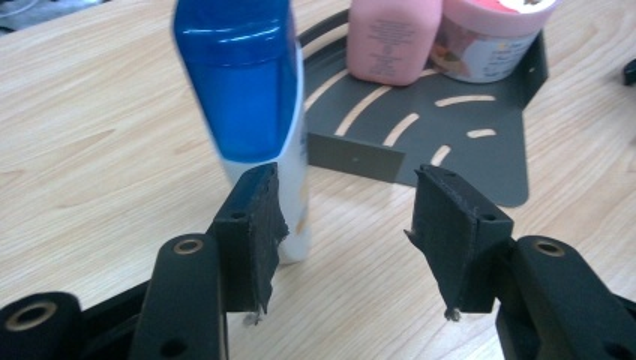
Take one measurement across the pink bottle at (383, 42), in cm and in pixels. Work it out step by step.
Actual size ≈ 6.6 cm
Edges: (348, 42), (432, 42)
Apparent size = 432 - 348 = 84 px
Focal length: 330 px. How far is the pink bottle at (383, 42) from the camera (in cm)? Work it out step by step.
Distance from the camera = focal length * actual size / apparent size = 330 * 6.6 / 84 = 25.9 cm
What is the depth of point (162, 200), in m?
0.243
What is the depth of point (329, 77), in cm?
30.7
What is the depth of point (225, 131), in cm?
10.4
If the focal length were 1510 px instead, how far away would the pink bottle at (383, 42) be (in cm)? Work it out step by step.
Distance from the camera = focal length * actual size / apparent size = 1510 * 6.6 / 84 = 118.6 cm
